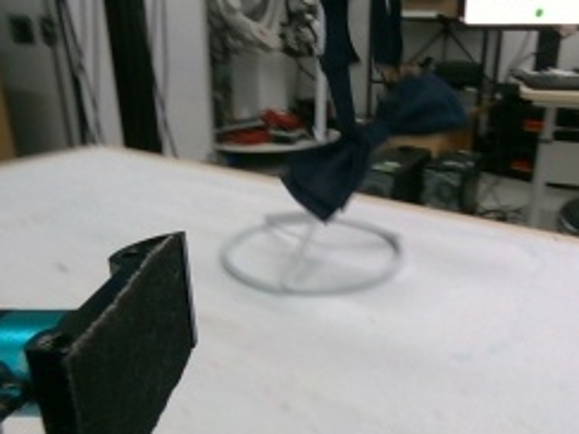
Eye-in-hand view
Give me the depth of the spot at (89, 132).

145.9 cm

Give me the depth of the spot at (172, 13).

247.3 cm

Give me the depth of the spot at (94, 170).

63.3 cm

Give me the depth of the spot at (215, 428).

22.9 cm

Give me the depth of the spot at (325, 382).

25.4 cm

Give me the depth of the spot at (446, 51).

314.2 cm

